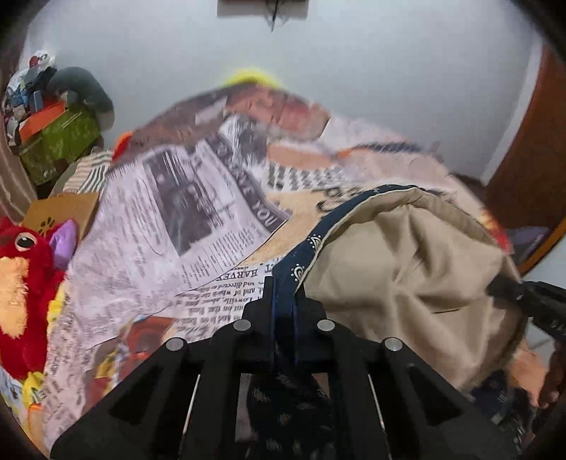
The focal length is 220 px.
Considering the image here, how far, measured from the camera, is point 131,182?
0.270 m

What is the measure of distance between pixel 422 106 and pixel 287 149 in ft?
4.255

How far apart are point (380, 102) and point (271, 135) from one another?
109.3 centimetres

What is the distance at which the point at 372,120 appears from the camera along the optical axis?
3.722ft

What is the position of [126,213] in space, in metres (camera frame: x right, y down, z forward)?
(-0.224, -0.024, 0.253)

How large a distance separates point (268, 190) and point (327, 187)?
84 mm

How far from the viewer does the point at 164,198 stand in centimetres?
27.0

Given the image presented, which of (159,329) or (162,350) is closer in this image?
(162,350)

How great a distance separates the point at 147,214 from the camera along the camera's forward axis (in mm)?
259

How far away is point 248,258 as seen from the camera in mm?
248

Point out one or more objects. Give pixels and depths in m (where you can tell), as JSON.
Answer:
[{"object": "printed bedspread", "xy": [158, 219], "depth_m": 0.260}, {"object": "garment", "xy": [407, 255]}]

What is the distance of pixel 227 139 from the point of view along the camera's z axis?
322mm

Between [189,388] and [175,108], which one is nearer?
[189,388]

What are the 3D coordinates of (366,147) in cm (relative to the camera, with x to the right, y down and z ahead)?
(15.5, -15.4, 36.6)

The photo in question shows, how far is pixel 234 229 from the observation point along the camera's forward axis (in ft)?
0.876

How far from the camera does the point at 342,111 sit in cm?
109.2

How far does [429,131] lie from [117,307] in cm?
174.6

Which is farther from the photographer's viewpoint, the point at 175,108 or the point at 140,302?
the point at 175,108
